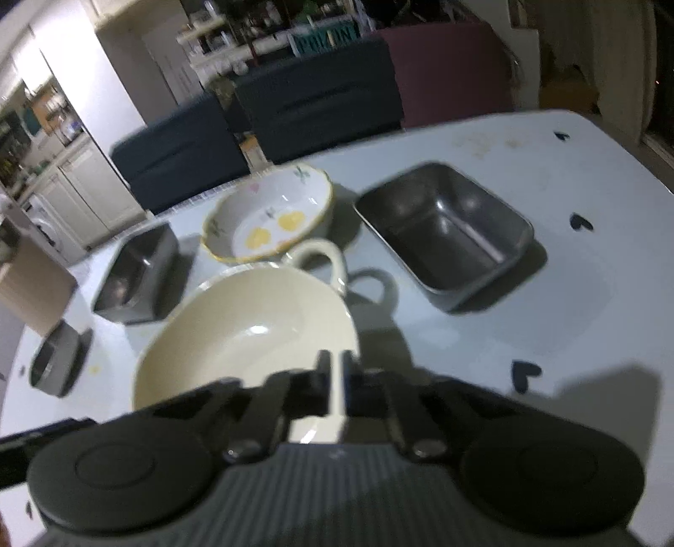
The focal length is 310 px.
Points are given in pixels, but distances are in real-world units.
Point (375, 293) lies at a distance from point (281, 278) of about 8.2 centimetres.
Point (82, 221) lies at a distance from point (147, 56) of about 147.0 centimetres.
The depth at point (147, 56) is 146.5 centimetres.
From where the picture was taken, point (422, 406) is about 7.4 centimetres away.
From the viewpoint of this photo, point (82, 221) is 198.7 centimetres away.
Between point (375, 293) and point (121, 426), the one lying at greater depth is point (375, 293).
